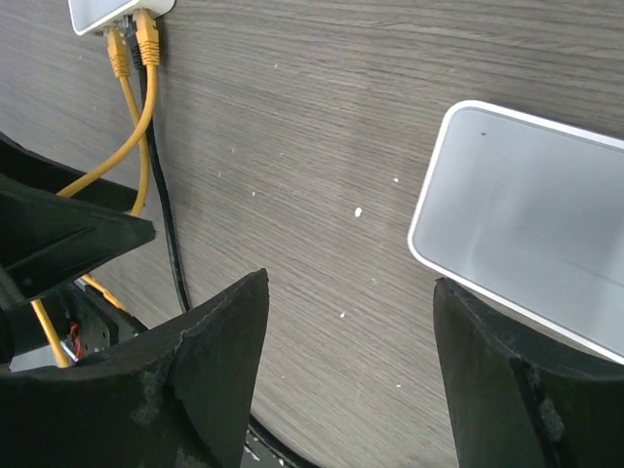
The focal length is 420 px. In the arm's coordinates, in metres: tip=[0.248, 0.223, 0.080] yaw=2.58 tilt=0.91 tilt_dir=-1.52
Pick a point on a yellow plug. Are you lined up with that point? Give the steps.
Yellow plug: at (118, 53)
Spot straight below the gripper: (408, 259)
Gap right in the picture ≈ -0.240 m
Gap up in the picture ≈ 0.117 m
Picture right, in the arm's axes = (cos(yaw), sin(yaw)) = (cos(2.58), sin(2.58)) = (-0.846, 0.533)
Picture up, in the arm's axes = (-sin(yaw), cos(yaw)) = (-0.533, -0.846)
Move = gap right · picture right + gap up · picture up = -0.240 · (-0.846, 0.533) + 0.117 · (-0.533, -0.846) = (0.141, -0.227) m
New position = tip + move = (0.248, 0.223) + (0.141, -0.227) = (0.389, -0.004) m
Distance to move = √(0.141² + (-0.227)²) = 0.267 m
Lined up (within 0.02 m)? 0.267 ≥ 0.02, so no
